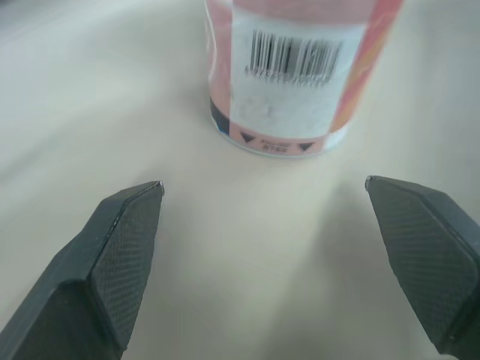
the barcode label at column 279, row 58 real width	13 millimeters
the barcode label at column 279, row 58 distance from viewpoint	82 millimeters
the barcode label at column 279, row 58 max extent	24 millimeters
